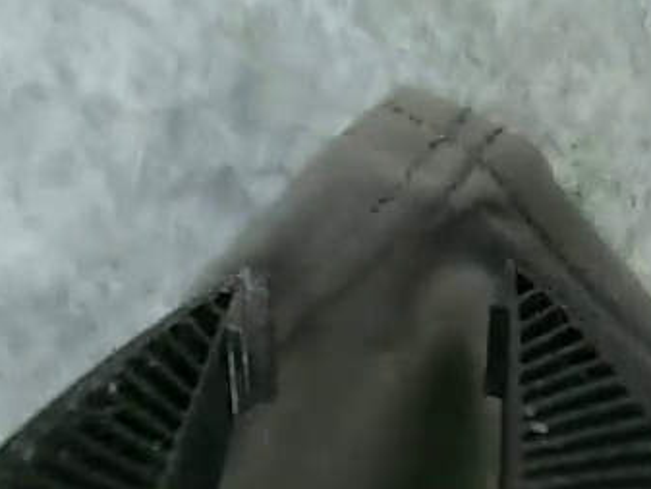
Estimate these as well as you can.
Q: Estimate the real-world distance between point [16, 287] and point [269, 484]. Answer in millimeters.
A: About 47 mm apart.
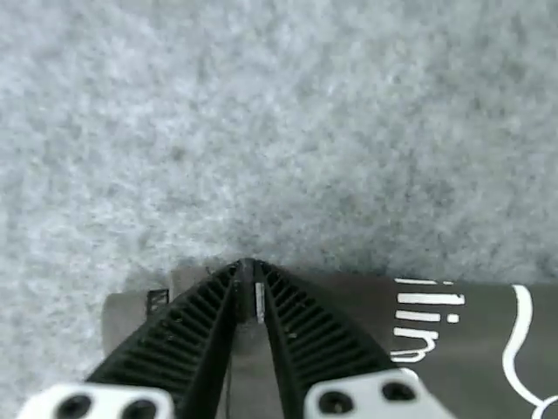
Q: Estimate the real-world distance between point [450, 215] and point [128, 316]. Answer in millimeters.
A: About 100 mm apart.
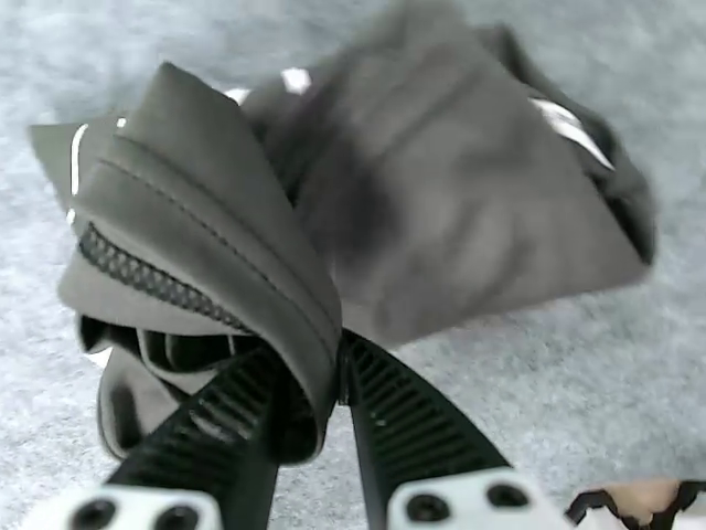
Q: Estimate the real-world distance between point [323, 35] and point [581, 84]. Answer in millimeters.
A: About 89 mm apart.
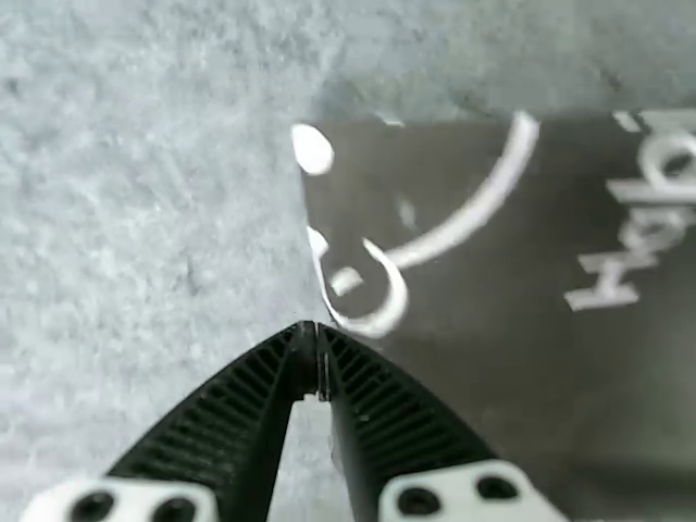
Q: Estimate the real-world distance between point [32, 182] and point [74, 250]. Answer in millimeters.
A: About 24 mm apart.
